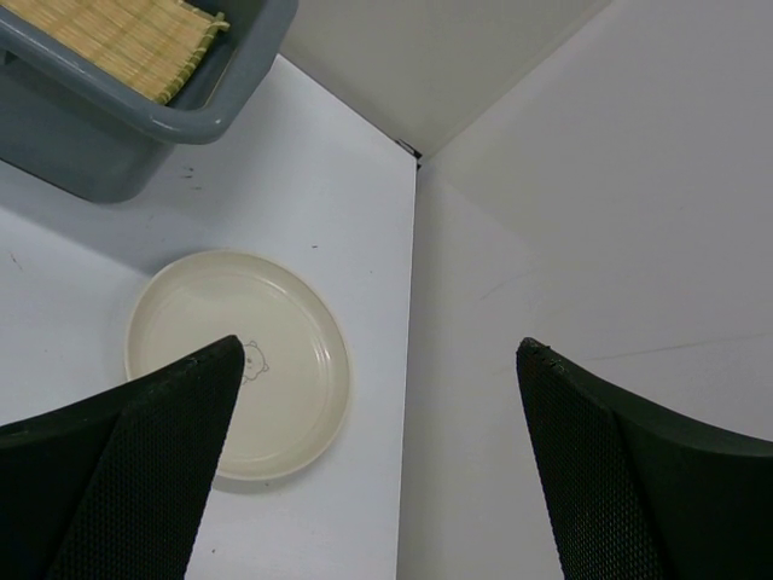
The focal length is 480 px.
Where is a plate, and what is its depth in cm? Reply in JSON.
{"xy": [208, 296], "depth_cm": 41.4}
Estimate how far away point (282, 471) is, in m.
0.38
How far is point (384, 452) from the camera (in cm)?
46.6
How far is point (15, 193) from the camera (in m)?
0.35
